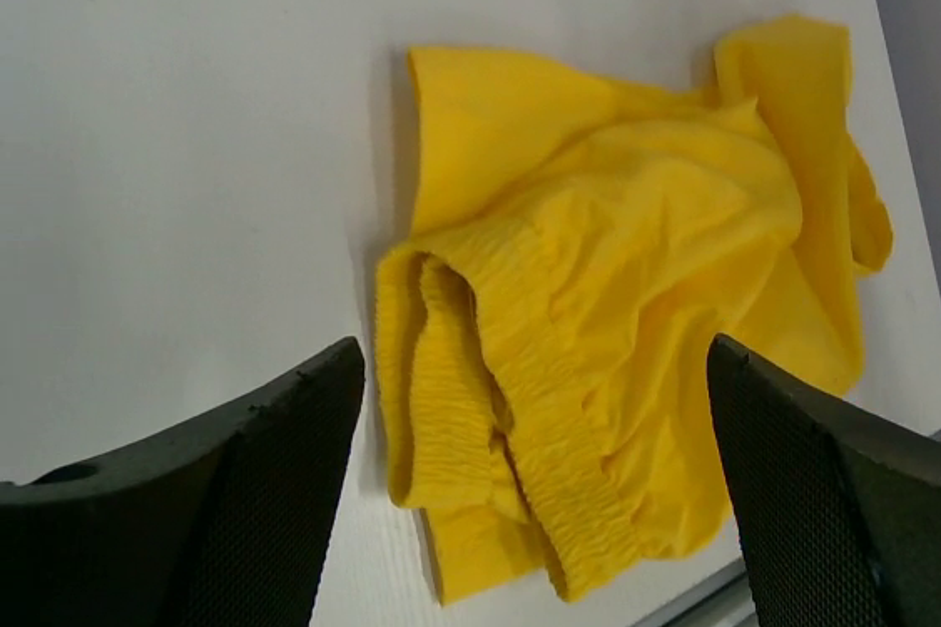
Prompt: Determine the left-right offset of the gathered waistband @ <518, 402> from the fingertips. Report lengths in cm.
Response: Left 0.6 cm.

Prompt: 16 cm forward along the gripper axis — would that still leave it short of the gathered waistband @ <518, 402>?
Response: No.

